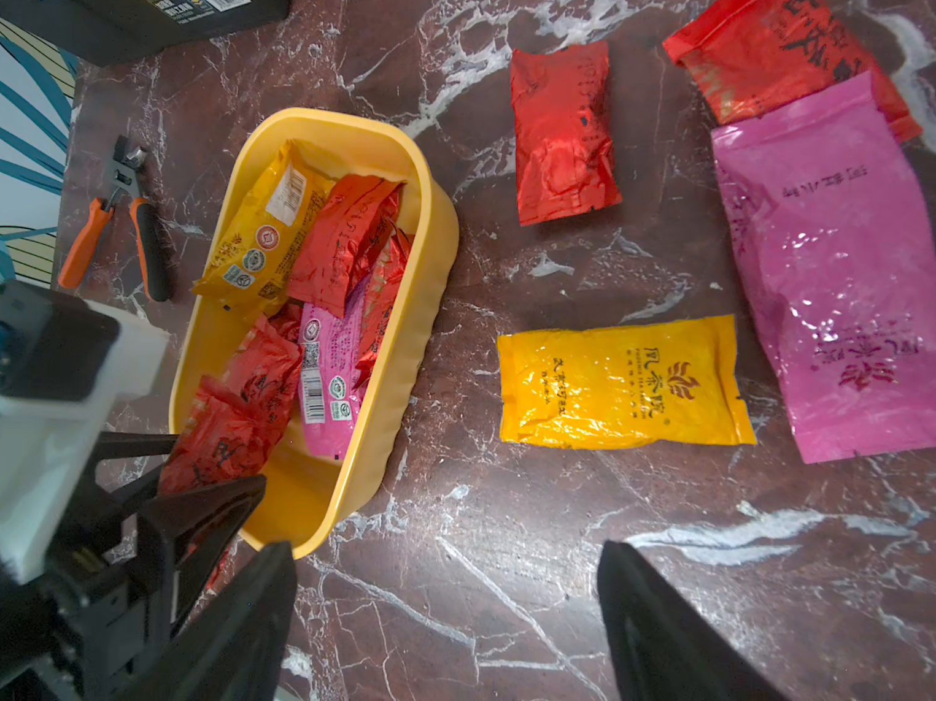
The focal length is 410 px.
end effector lateral offset to the yellow-orange storage box at (419, 321): Left: 16 millimeters.
hand-cam up/down offset from the gripper's centerline to the pink bag at (841, 270): Up: 35 millimeters.
the red bag at (563, 134) in-plane end effector correction: Right: 61 millimeters, then up: 75 millimeters.
the yellow-orange storage box at (419, 321) camera depth: 246 millimeters.
side offset from the jaws to the orange bag at (620, 383): Right: 82 millimeters.
depth reading for the pink bag at (841, 270): 160 millimeters.
the pink bag at (841, 270) lateral offset from the gripper axis: Right: 153 millimeters.
